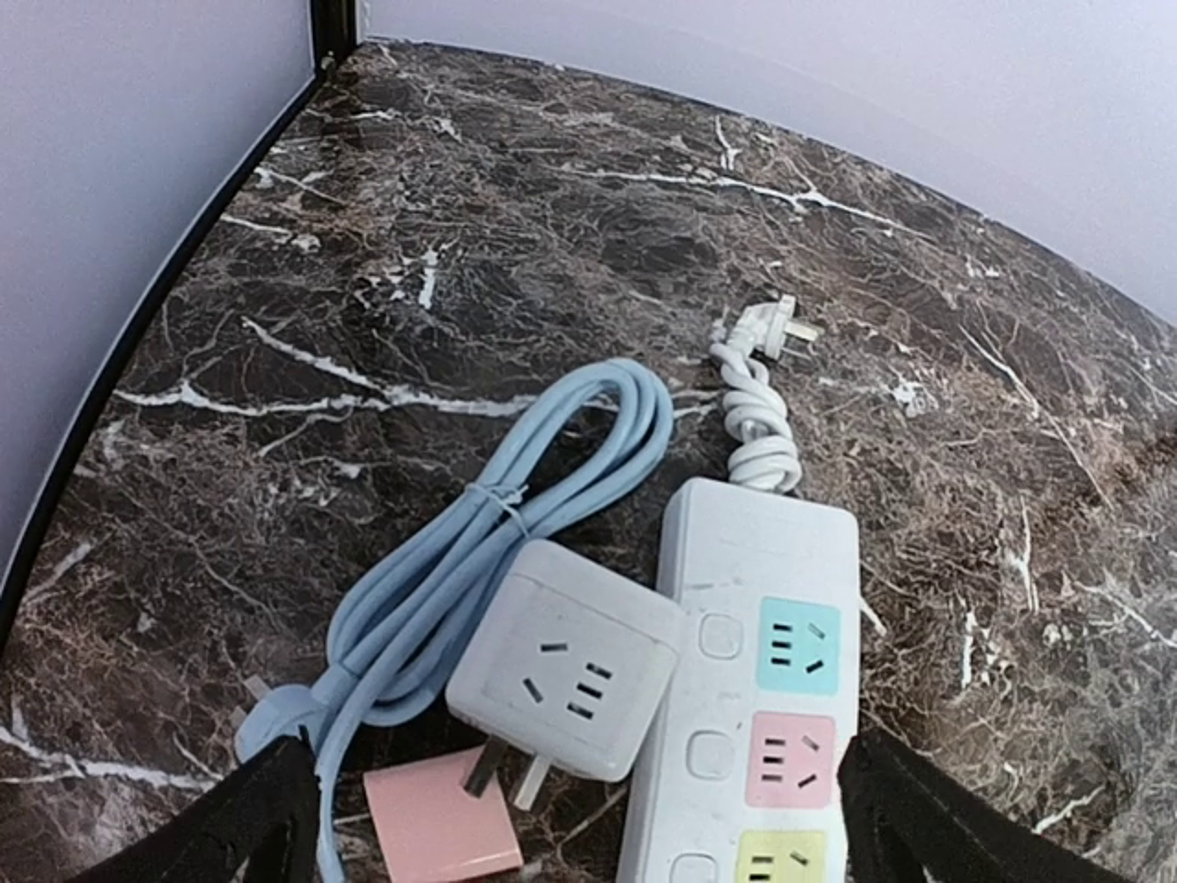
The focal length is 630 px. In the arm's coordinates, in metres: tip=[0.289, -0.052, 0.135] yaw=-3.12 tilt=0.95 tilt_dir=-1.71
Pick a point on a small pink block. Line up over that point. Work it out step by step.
Small pink block: at (438, 819)
Going straight down, the gripper lands at: (523, 774)
Gap right in the picture ≈ -0.026 m
Gap up in the picture ≈ -0.015 m
Picture right, in the arm's axes = (cos(yaw), sin(yaw)) = (cos(-3.12), sin(-3.12)) = (-1.000, -0.022)
Picture up, in the arm's axes = (-sin(yaw), cos(yaw)) = (0.022, -1.000)
Move = gap right · picture right + gap up · picture up = -0.026 · (-1.000, -0.022) + (-0.015) · (0.022, -1.000) = (0.026, 0.016) m
Target = tip + move = (0.289, -0.052) + (0.026, 0.016) = (0.315, -0.036) m
Length of the move = √(0.026² + 0.016²) = 0.031 m
Already lined up (within 0.02 m)? 0.031 ≥ 0.02, so no
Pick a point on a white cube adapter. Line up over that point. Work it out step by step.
White cube adapter: at (561, 679)
Going straight down, the gripper lands at: (523, 774)
Gap right in the picture ≈ 0.008 m
Gap up in the picture ≈ 0.027 m
Picture right, in the arm's axes = (cos(yaw), sin(yaw)) = (cos(-3.12), sin(-3.12)) = (-1.000, -0.022)
Picture up, in the arm's axes = (-sin(yaw), cos(yaw)) = (0.022, -1.000)
Move = gap right · picture right + gap up · picture up = 0.008 · (-1.000, -0.022) + 0.027 · (0.022, -1.000) = (-0.007, -0.027) m
Target = tip + move = (0.289, -0.052) + (-0.007, -0.027) = (0.282, -0.079) m
Length of the move = √((-0.007)² + (-0.027)²) = 0.028 m
Already lined up (within 0.02 m)? 0.028 ≥ 0.02, so no
